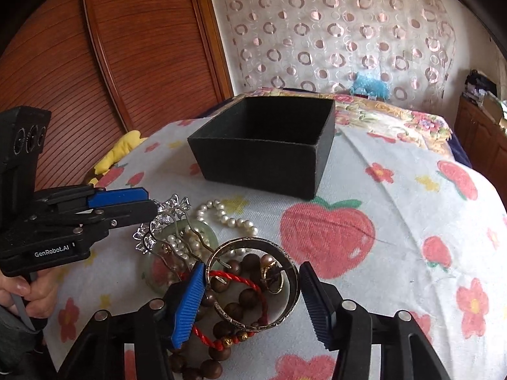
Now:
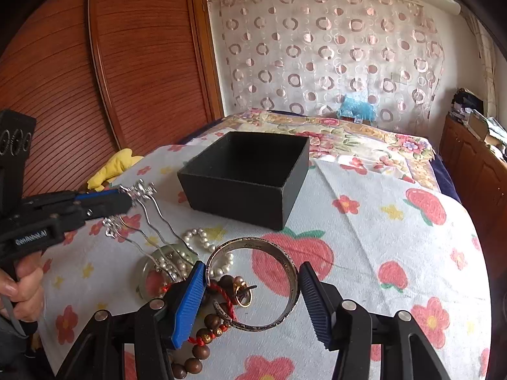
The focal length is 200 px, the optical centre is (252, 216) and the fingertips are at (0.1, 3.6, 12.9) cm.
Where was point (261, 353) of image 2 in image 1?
[296, 352]
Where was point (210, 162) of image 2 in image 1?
[225, 127]
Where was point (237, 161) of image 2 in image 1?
[256, 125]
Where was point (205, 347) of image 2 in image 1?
[225, 346]
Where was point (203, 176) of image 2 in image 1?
[219, 139]
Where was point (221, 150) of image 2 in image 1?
[237, 115]
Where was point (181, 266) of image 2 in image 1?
[194, 245]
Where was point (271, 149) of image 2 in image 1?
[293, 111]
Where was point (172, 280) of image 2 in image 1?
[183, 263]
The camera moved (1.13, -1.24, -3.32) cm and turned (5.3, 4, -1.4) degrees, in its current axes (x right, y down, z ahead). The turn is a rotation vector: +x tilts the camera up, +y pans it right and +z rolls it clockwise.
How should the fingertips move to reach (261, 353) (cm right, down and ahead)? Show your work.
Match in image 1: (296, 352)
Lens distortion: too large to triangulate
Depth ≈ 12.6 cm
Right of the camera ≈ 0.6 cm
Down from the camera ≈ 10.5 cm
From the fingertips = (right, down, depth) − fingertips = (0.6, 10.5, 12.6) − (0.1, 3.6, 12.9) = (0.5, 6.9, -0.3) cm
Between the fingers? no
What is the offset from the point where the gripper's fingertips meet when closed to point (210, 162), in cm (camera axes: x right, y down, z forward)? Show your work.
Match in image 1: (225, 127)
Lens distortion: too large to triangulate
Depth ≈ 27.0 cm
Right of the camera ≈ -5.9 cm
Down from the camera ≈ -7.7 cm
From the fingertips = (right, down, depth) − fingertips = (-5.9, -7.7, 27.0) − (0.1, 3.6, 12.9) = (-6.0, -11.3, 14.1) cm
Between the fingers? no
